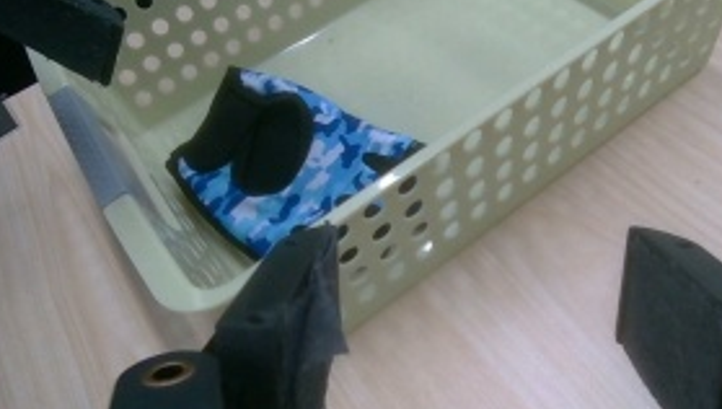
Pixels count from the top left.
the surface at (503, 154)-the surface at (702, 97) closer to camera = The surface at (503, 154)
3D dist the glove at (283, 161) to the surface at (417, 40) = 12.9cm
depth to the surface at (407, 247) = 22.4cm
